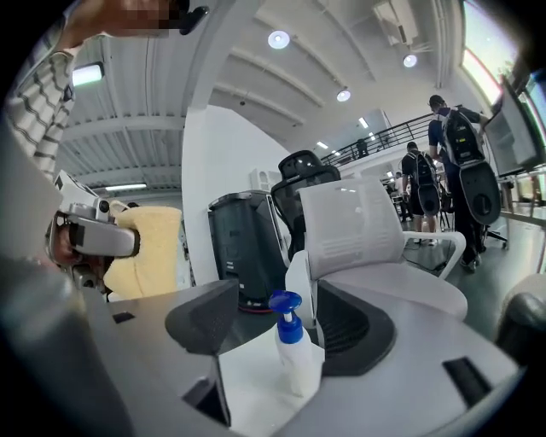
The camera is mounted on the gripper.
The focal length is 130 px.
1. Depth estimate for pixel <362, 265>, please. I need it in inches. Reply in plain English.
Close to 20.4 inches.
2. What distance separates pixel <223, 187> from pixel <343, 130>? I need it in inches. Reply in plain English.
Looks like 233.1 inches.
3. Camera-to-pixel <195, 240> range? I need it in inches. Reply in plain English.
Roughly 44.5 inches from the viewpoint.
4. Would you say pixel <210, 243> lies more than 90 inches from where the camera is? Reply YES or NO.
NO
5. the depth at pixel <223, 187>? I need it in inches. Reply in plain English.
I'd estimate 83.8 inches.
6. So which is further, pixel <343, 130> or pixel <359, 283>? Reply in plain English.
The more distant is pixel <343, 130>.
7. In the actual world, pixel <195, 240> is how far from pixel <254, 107>? I need it in inches. Reply in plain English.
About 205.0 inches apart.
